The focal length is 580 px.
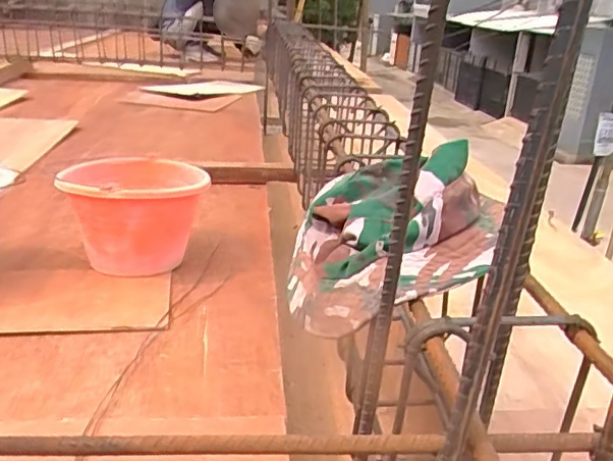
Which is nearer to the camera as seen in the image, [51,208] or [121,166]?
[121,166]

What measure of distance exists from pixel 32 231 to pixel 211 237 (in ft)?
1.220

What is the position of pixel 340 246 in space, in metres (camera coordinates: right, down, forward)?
(0.033, 0.015, 0.553)

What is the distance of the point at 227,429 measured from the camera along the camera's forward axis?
69.1 cm

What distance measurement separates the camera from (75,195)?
971 mm

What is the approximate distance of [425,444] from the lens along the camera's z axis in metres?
0.324

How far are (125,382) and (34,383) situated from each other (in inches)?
4.38

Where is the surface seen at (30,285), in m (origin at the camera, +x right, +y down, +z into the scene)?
(-0.467, 0.092, 0.975)

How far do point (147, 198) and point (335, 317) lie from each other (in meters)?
0.528

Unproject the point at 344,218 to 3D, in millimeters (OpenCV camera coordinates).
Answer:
(37, -11, 557)

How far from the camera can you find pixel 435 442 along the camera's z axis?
1.059 feet

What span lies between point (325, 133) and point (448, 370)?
679 mm

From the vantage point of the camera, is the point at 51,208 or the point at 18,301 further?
the point at 51,208

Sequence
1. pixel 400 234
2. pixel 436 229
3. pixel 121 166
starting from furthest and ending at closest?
pixel 121 166 → pixel 436 229 → pixel 400 234

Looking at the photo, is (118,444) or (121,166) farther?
(121,166)

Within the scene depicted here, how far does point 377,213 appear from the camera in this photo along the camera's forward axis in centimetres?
55.2

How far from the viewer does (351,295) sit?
0.506 meters

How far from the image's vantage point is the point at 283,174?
64.43 inches

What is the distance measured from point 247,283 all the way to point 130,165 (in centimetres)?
36.2

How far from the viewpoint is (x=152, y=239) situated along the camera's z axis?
39.15 inches

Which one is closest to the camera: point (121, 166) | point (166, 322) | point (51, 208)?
point (166, 322)

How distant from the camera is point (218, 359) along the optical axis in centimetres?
81.0

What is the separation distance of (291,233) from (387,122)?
85.1 cm
